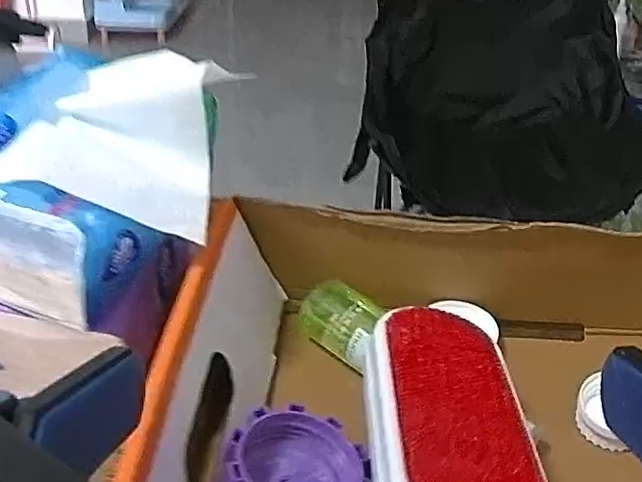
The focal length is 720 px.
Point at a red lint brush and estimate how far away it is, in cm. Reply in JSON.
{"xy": [460, 427], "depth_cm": 23.4}
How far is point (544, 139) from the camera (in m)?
1.37
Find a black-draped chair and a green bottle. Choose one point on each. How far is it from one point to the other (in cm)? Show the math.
Black-draped chair: pixel (505, 102), depth ≈ 141.6 cm
Green bottle: pixel (344, 311), depth ≈ 34.5 cm
Gap across the image ≈ 34.6 cm
Depth gap = 141.6 − 34.5 = 107.1 cm
Distance = √(gap across the image² + depth gap²) = √(34.6² + 107.1²) = 112.6 cm
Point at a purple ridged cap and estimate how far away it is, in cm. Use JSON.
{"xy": [296, 463], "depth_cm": 25.3}
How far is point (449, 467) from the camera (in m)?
0.22
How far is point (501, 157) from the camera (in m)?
1.37
